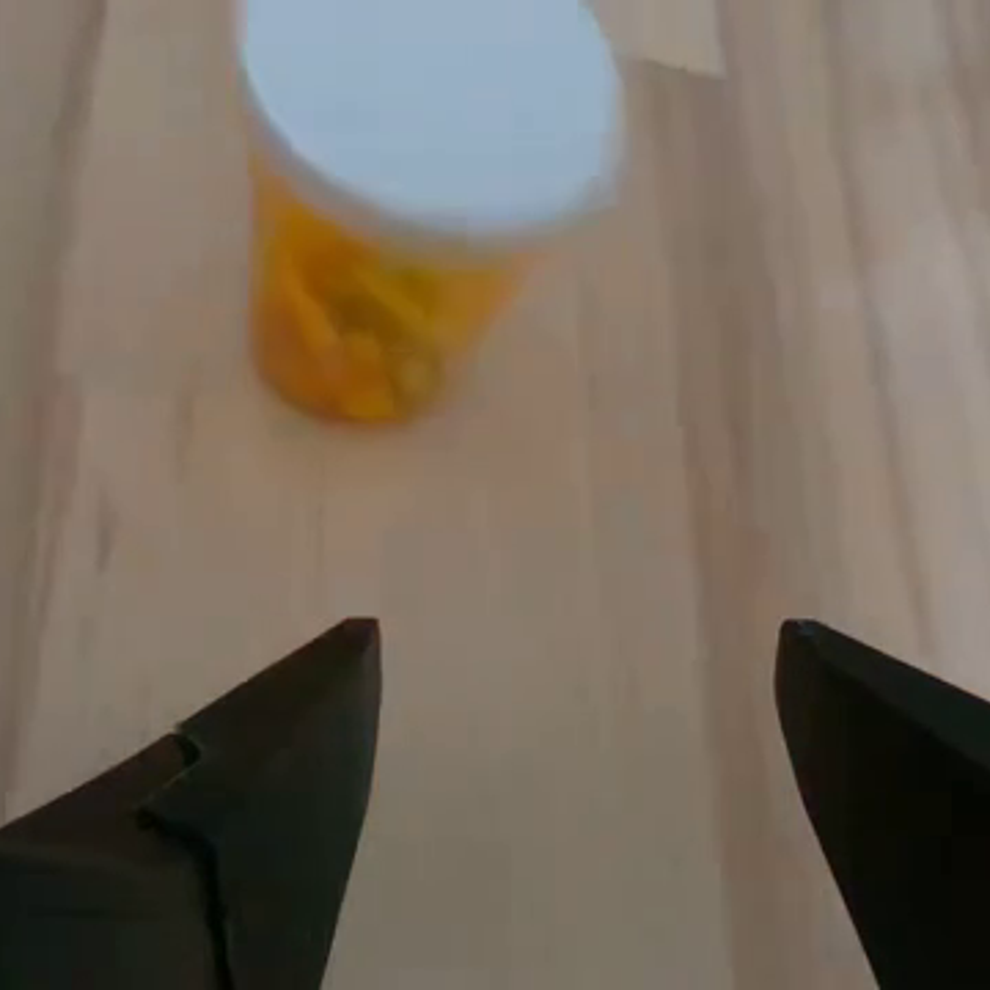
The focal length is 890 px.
Prompt: Operator question: how far should I jog the arm left/right and up/down to center on the white cap seen at (435, 108)? Answer in cm. Answer in a sentence.
Response: Move 1.9 cm left and 6.2 cm up.

